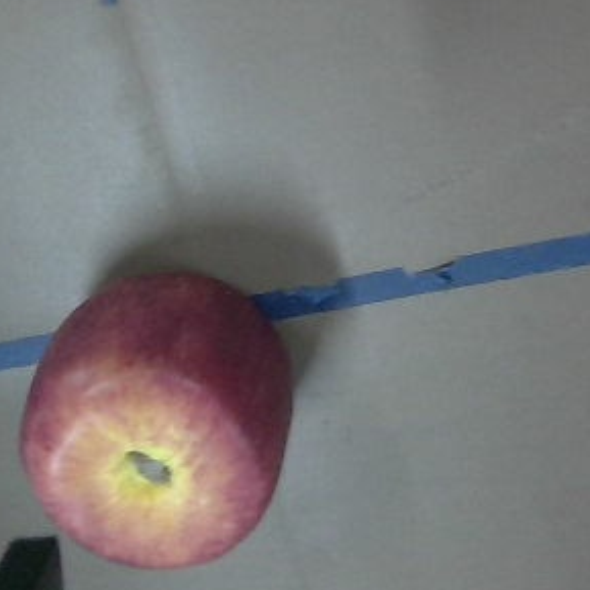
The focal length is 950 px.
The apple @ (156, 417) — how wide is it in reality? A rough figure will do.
About 7 centimeters
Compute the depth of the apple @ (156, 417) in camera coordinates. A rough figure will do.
About 24 centimeters
